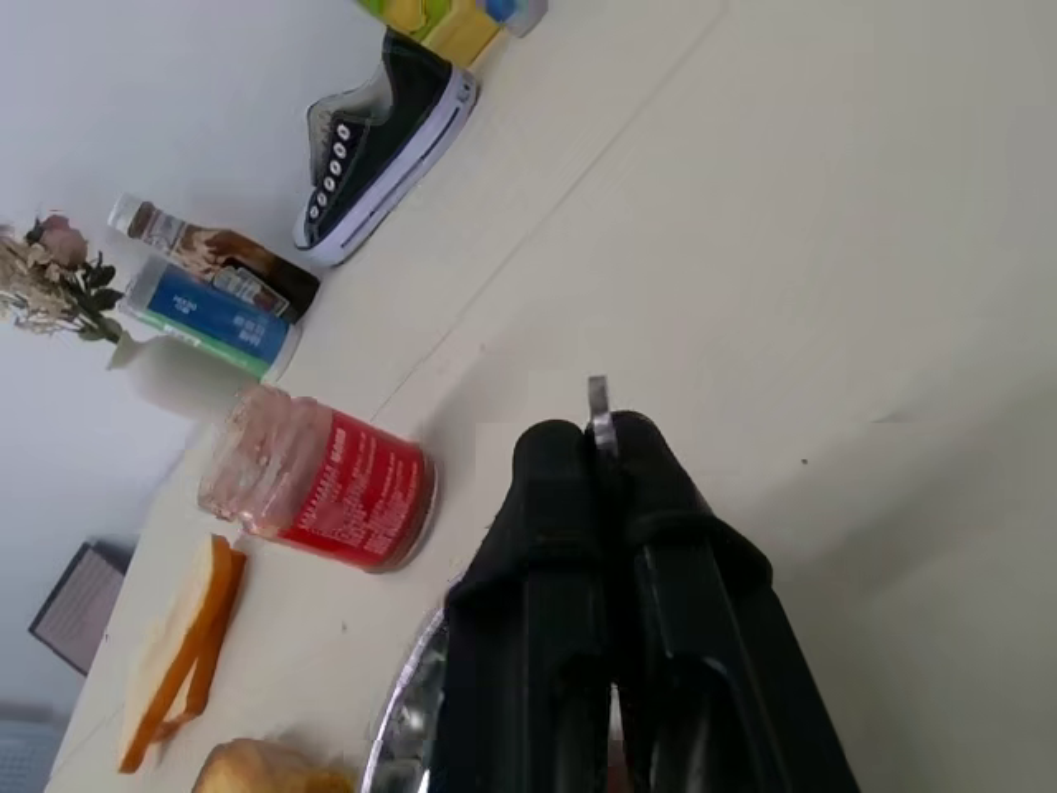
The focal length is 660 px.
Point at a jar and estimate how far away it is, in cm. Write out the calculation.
Position in the image: (314, 479)
Edge pixels: (220, 440), (424, 525)
Span in the image = sqrt((424 - 220)**2 + (525 - 440)**2) = 221 px
Physical span ~ 8.5 cm
Distance from the camera = focal length * physical span / span in the image = 660 * 8.5 / 221 = 25.4 cm
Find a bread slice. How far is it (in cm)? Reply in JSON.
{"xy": [174, 643], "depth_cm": 41.4}
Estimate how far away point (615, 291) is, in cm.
22.7
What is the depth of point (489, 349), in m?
0.284
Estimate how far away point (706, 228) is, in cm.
20.1
